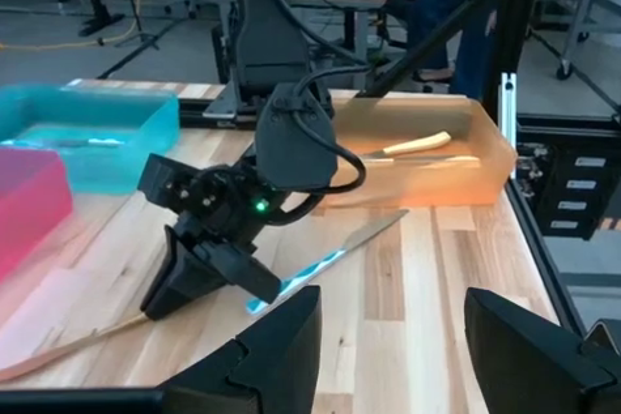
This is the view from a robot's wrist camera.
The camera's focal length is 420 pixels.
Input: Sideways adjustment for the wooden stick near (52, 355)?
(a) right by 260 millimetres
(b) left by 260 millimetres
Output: (b)
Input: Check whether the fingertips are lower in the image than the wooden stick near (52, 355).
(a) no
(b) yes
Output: (a)
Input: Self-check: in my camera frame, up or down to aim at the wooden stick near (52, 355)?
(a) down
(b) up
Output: (a)
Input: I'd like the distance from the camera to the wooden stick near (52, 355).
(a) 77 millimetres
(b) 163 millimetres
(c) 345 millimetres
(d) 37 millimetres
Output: (c)
